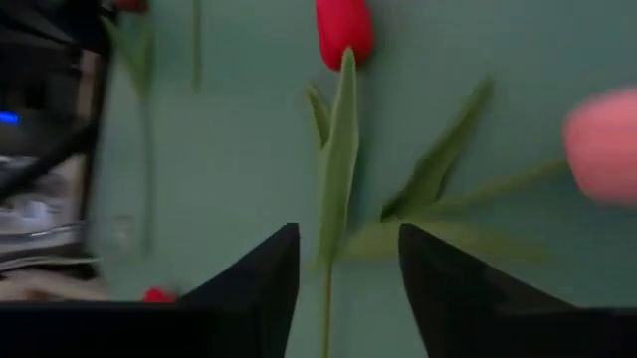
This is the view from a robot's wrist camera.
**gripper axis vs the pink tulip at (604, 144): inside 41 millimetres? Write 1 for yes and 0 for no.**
0

